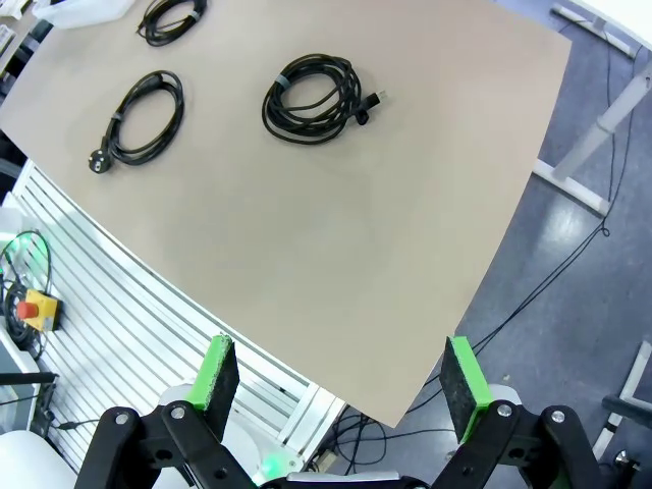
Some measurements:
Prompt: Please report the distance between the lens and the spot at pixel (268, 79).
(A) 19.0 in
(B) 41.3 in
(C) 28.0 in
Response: (A)

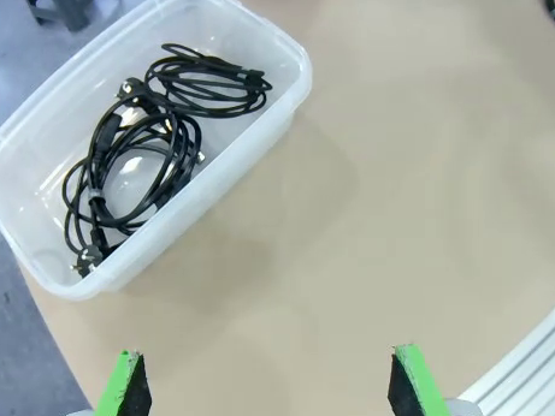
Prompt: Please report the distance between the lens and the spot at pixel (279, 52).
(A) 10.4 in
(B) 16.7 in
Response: (B)

